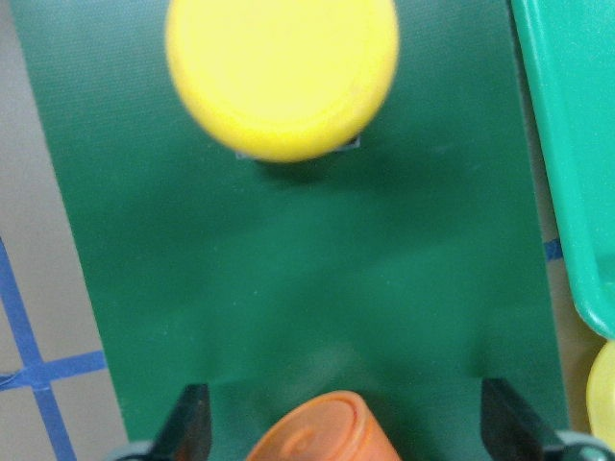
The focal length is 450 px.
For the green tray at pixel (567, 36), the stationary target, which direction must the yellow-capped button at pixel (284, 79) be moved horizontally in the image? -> right
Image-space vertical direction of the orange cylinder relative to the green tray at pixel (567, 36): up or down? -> down
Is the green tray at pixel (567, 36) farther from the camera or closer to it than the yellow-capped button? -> farther
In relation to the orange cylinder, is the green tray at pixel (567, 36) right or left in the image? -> right
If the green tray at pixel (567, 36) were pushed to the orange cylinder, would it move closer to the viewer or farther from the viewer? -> closer
